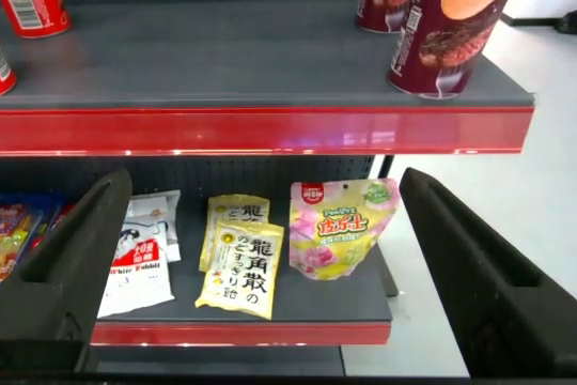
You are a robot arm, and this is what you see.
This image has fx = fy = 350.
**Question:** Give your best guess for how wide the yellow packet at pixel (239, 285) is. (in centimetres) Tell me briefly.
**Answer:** Something like 12.1 cm.

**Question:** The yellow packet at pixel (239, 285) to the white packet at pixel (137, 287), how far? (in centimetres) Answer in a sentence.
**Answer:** It's about 18.1 cm.

